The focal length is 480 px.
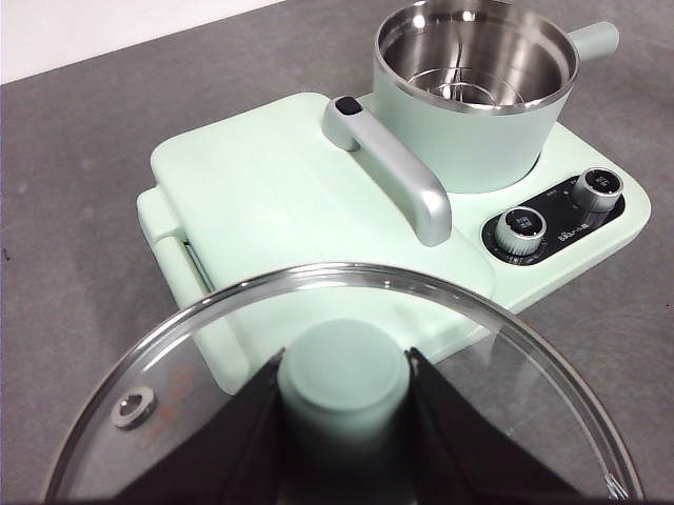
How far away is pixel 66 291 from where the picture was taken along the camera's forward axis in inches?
15.99

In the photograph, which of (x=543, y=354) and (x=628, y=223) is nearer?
(x=543, y=354)

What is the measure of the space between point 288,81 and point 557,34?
0.310m

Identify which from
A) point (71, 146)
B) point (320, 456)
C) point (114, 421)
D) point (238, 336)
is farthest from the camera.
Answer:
point (71, 146)

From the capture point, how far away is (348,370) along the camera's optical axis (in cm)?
10.2

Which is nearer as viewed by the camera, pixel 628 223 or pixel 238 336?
pixel 238 336

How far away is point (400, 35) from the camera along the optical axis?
40.9 cm

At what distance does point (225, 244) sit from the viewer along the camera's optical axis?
12.93 inches

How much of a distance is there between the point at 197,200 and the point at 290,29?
0.403 meters

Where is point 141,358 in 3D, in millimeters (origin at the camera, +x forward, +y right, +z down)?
(160, -68, 35)

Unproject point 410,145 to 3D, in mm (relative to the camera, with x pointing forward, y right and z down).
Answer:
(376, 51, -85)

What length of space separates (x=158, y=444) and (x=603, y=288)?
0.382 meters

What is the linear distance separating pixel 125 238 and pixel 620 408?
43.0 centimetres

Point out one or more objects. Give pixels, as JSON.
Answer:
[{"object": "pot", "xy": [475, 100]}, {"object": "clear glass lid", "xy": [190, 368]}]

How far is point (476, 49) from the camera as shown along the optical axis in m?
0.432

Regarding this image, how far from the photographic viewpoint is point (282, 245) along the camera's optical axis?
0.328m

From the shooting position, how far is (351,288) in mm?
187

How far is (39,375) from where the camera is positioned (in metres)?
0.361
